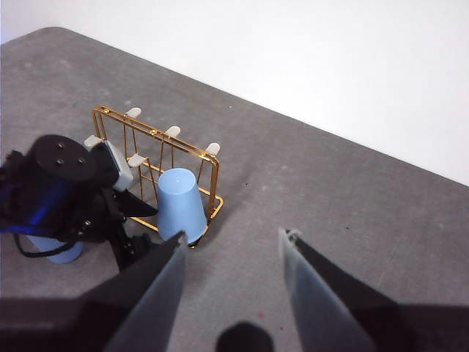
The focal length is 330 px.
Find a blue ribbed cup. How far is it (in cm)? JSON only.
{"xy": [179, 201], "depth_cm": 48.0}
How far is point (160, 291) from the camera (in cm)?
9.4
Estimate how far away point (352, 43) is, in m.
0.72
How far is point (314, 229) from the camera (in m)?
0.65
